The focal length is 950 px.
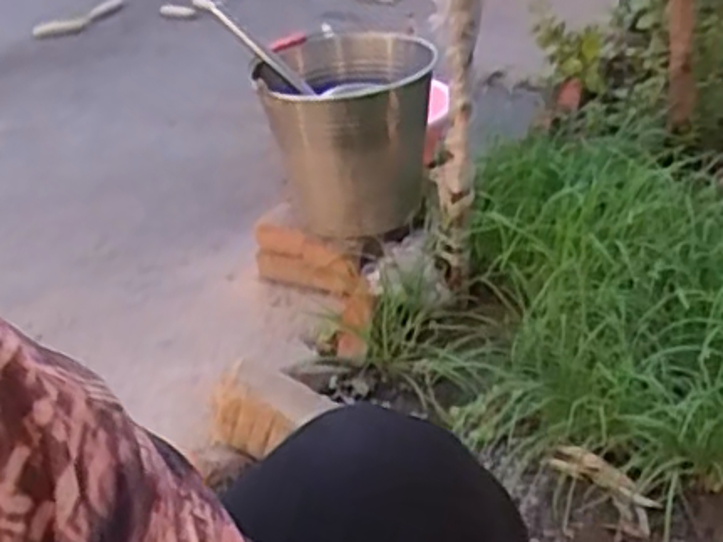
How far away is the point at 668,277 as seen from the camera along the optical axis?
4.460ft

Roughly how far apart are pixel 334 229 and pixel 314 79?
32.0 centimetres

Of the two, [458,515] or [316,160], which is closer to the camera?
[458,515]

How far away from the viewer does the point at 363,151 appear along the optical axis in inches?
61.92

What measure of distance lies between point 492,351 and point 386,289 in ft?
0.81

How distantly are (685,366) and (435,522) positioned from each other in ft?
2.90

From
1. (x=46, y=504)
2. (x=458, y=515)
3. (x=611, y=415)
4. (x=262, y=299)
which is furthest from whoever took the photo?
(x=262, y=299)

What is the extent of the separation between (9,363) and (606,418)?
3.548 feet

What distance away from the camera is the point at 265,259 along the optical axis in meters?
1.73

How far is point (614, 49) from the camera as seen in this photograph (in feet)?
7.64

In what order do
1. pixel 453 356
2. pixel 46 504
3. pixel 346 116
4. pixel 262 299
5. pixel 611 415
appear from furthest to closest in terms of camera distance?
1. pixel 262 299
2. pixel 346 116
3. pixel 453 356
4. pixel 611 415
5. pixel 46 504

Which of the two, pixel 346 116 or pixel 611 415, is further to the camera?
pixel 346 116

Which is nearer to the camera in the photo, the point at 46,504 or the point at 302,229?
the point at 46,504

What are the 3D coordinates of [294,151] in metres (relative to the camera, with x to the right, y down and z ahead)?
(-0.114, -0.203, 1.612)

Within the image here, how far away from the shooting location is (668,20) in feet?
6.65

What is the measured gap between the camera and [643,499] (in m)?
1.19

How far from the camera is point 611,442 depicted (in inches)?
47.98

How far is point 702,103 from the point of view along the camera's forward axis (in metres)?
1.91

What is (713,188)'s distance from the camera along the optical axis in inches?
64.62

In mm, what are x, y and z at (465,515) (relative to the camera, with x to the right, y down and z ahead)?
(48, 113, 437)

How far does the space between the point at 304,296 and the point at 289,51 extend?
1.495ft

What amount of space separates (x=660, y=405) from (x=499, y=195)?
2.002 feet

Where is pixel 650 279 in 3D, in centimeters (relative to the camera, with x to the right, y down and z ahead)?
(42.2, 1.2, 138.3)
